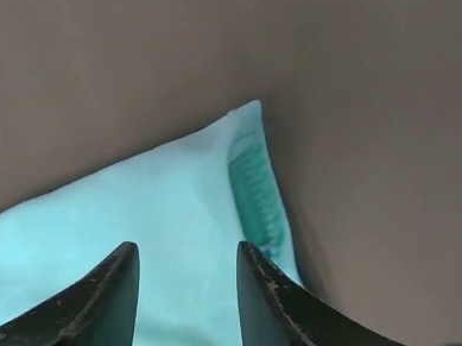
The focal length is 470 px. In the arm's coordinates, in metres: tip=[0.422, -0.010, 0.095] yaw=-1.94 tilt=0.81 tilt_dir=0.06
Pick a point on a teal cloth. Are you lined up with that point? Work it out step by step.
Teal cloth: at (196, 195)
Where the gripper would land if lowered straight down: (235, 220)
Offset right in the picture ≈ -0.018 m
Offset up in the picture ≈ 0.009 m
Picture right, in the arm's axes = (cos(yaw), sin(yaw)) = (cos(-1.94), sin(-1.94)) = (-0.361, -0.933)
Picture up, in the arm's axes = (-sin(yaw), cos(yaw)) = (0.933, -0.361)
Move = offset right × picture right + offset up × picture up = -0.018 × (-0.361, -0.933) + 0.009 × (0.933, -0.361) = (0.015, 0.014) m
New position = tip + move = (0.422, -0.010) + (0.015, 0.014) = (0.437, 0.004) m
Length of the move = √(0.015² + 0.014²) = 0.021 m
Lined up (within 0.02 m)? 0.021 ≥ 0.02, so no
